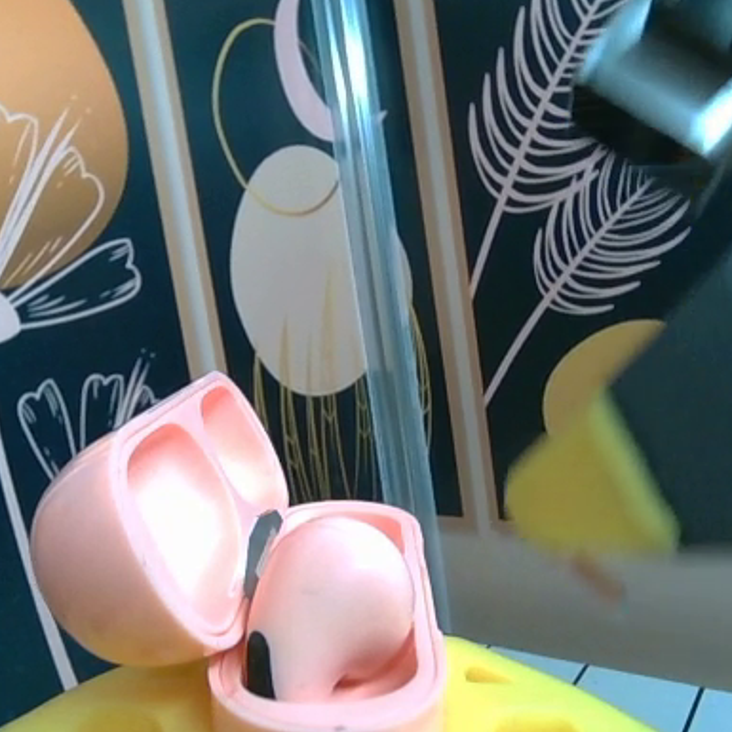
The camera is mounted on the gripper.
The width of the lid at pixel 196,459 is 2.2 cm.
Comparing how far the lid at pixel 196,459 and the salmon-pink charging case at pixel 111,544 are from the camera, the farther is the lid.
